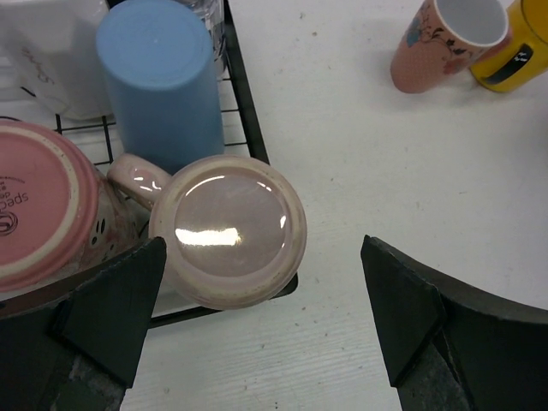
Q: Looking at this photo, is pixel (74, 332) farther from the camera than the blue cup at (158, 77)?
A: no
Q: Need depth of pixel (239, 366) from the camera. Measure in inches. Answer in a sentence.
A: Seen from the camera, pixel (239, 366) lies at a depth of 11.3 inches.
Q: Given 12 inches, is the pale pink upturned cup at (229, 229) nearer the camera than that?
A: yes
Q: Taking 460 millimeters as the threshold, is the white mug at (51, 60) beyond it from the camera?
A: no
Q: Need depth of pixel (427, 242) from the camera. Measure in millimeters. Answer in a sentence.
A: Pixel (427, 242) is at a depth of 355 millimeters.
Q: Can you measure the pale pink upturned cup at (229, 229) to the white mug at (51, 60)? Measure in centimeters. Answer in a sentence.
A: The estimated distance from the white mug at (51, 60) to the pale pink upturned cup at (229, 229) is 17.3 centimeters.
